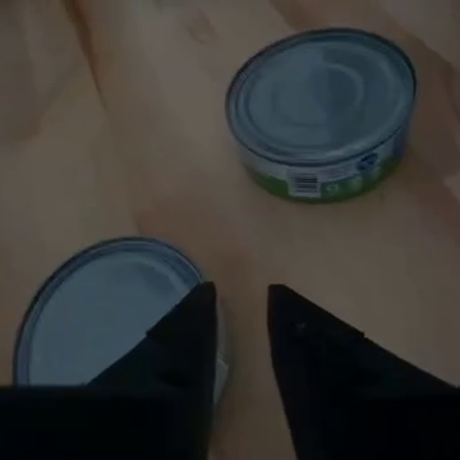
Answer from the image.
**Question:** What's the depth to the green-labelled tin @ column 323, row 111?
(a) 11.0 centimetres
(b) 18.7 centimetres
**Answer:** b

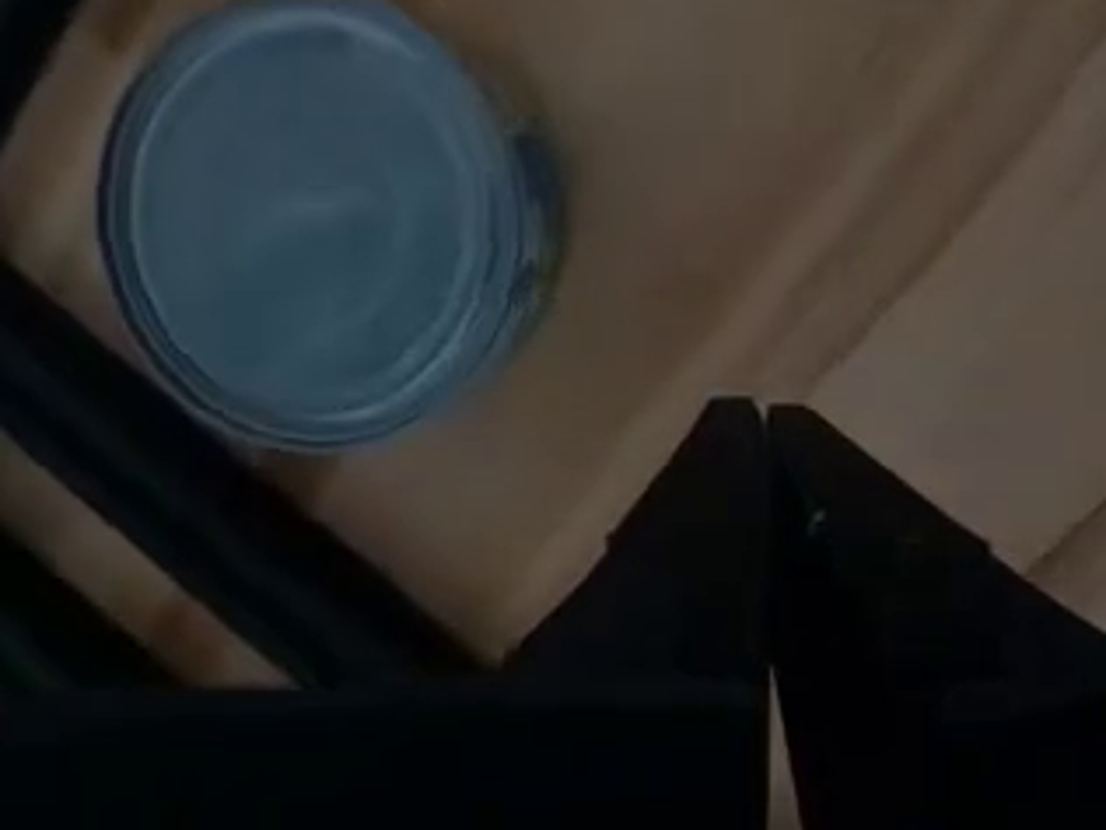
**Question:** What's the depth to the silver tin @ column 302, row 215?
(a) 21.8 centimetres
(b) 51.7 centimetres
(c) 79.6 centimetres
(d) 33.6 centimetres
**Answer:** a

